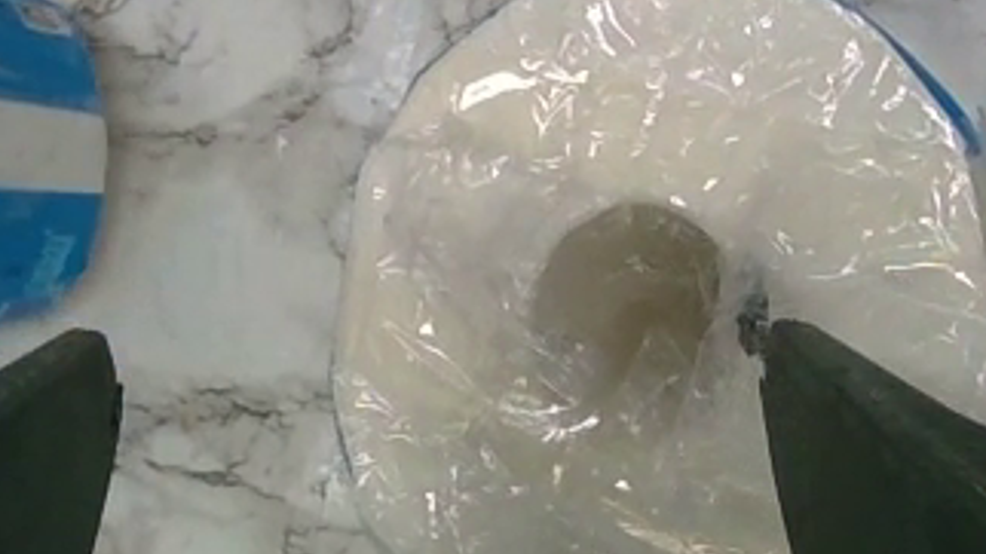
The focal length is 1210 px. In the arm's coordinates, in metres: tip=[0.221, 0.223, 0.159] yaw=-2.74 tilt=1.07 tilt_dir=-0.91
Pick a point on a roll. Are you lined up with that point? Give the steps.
Roll: at (662, 160)
Spot straight below the gripper: (558, 358)
Offset right in the image ≈ 0.018 m
Offset up in the image ≈ 0.029 m
Image right, in the arm's axes = (cos(yaw), sin(yaw)) = (cos(-2.74), sin(-2.74)) = (-0.920, -0.391)
Image up, in the arm's axes = (-sin(yaw), cos(yaw)) = (0.391, -0.920)
Move = offset right × image right + offset up × image up = 0.018 × (-0.920, -0.391) + 0.029 × (0.391, -0.920) = (-0.005, -0.034) m
New position = tip + move = (0.221, 0.223) + (-0.005, -0.034) = (0.216, 0.189) m
Length of the move = √((-0.005)² + (-0.034)²) = 0.034 m
Lined up (within 0.02 m)? 0.034 ≥ 0.02, so no
